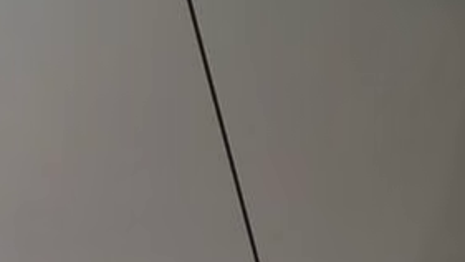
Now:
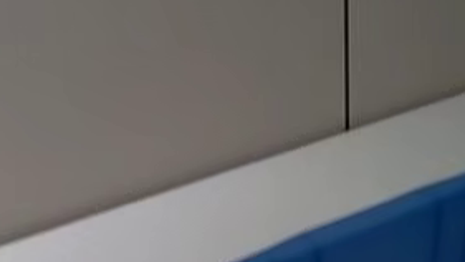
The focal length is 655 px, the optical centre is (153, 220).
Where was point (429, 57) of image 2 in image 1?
out of view
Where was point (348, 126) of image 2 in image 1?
out of view
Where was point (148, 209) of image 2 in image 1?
out of view
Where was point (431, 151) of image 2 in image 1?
out of view
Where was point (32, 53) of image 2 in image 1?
out of view
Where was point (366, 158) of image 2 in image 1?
out of view
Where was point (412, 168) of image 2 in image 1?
out of view
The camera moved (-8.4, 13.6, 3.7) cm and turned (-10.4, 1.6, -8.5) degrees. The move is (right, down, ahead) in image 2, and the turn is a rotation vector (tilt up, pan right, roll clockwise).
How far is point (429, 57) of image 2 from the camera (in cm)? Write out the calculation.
Match in image 1: out of view, so can't triangulate
Depth by eye ≈ 60.8 cm
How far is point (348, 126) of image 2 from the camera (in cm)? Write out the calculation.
Match in image 1: out of view, so can't triangulate
Depth by eye ≈ 59.8 cm
